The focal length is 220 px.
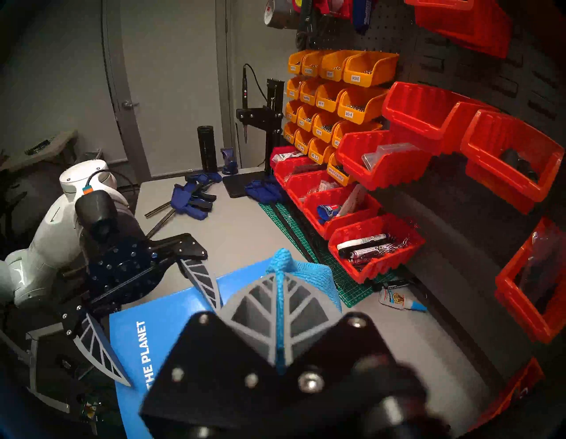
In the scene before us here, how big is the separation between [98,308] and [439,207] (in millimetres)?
537

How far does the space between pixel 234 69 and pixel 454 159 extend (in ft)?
6.853

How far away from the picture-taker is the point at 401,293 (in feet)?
1.585

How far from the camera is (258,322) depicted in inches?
3.22

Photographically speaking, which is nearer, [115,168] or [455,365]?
[455,365]

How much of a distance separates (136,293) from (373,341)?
235 millimetres

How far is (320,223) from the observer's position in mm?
517

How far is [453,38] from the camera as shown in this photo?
0.713ft

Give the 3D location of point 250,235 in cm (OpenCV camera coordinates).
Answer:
(-8.3, 5.2, 62.0)

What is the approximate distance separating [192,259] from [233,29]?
220.2 cm

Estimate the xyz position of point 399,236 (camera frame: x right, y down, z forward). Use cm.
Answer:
(25.5, 3.9, 43.9)

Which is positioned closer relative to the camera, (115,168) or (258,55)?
(258,55)

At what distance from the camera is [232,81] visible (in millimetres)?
1976

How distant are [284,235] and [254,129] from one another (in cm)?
140.4

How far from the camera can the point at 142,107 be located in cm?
182.7

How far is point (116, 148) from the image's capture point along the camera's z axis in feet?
6.442

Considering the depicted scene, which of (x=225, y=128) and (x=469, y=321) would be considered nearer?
(x=469, y=321)

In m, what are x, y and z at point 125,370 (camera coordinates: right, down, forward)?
(-0.125, 0.124, 0.145)

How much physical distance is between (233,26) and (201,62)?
434 mm

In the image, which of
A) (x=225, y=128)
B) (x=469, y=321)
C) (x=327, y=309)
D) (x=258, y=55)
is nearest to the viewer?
(x=327, y=309)

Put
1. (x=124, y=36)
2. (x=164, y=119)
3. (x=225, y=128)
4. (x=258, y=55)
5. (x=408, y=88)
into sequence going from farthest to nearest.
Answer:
(x=225, y=128)
(x=164, y=119)
(x=124, y=36)
(x=258, y=55)
(x=408, y=88)

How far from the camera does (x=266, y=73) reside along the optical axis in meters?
1.247

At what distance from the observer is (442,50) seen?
296 millimetres
